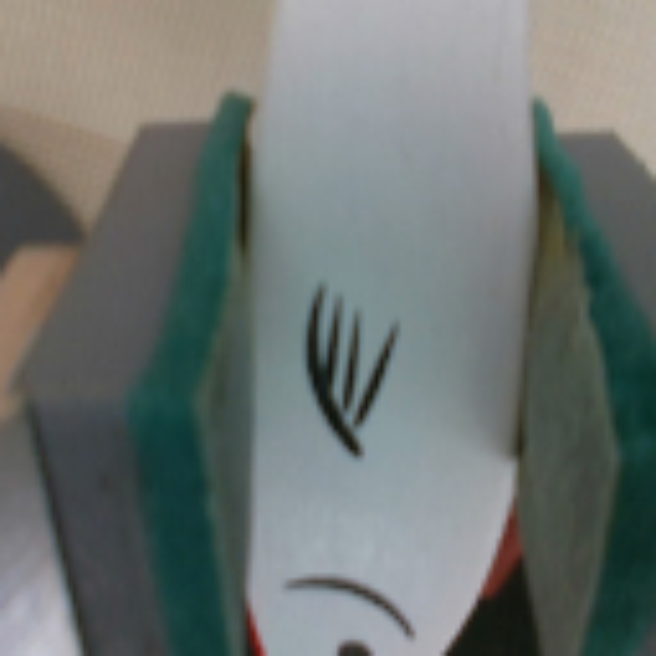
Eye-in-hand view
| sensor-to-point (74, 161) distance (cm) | 18 |
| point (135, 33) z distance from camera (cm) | 16 |
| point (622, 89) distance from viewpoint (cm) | 18 |
